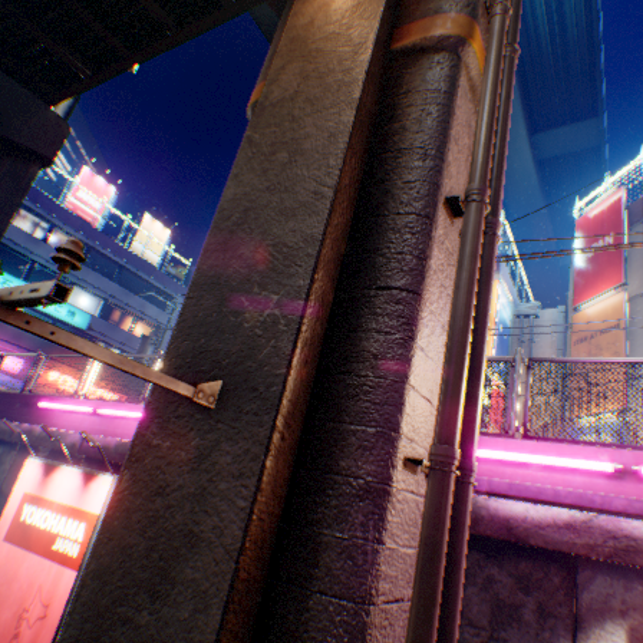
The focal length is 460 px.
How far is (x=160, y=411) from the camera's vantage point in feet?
13.8

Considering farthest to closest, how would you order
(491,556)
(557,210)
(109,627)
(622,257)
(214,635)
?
(557,210)
(622,257)
(491,556)
(109,627)
(214,635)

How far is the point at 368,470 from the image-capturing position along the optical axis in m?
3.37

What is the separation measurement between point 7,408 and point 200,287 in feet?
33.5

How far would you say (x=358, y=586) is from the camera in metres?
3.07

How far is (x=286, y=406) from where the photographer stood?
3.62 m

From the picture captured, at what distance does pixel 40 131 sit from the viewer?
570 inches

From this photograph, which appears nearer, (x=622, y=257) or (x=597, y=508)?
(x=597, y=508)

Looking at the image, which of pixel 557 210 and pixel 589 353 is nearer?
pixel 589 353

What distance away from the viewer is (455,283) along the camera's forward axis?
13.4 feet

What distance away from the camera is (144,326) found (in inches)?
1546

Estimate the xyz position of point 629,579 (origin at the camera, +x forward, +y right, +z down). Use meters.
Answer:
(3.92, 2.83, 2.37)

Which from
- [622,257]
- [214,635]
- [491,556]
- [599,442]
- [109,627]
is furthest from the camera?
[622,257]

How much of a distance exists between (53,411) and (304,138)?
9313 millimetres

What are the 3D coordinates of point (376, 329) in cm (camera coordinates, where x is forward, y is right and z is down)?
(385, 48, 8)

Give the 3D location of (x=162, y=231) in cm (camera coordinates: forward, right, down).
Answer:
(4270, -1402, -789)

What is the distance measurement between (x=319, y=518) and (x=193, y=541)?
94 centimetres

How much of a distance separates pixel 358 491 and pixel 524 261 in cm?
4242

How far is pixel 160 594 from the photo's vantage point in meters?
3.32

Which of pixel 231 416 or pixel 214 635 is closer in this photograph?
pixel 214 635

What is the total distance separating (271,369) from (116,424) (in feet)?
23.1

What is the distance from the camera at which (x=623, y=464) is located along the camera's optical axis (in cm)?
462

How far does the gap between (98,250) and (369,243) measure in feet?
119
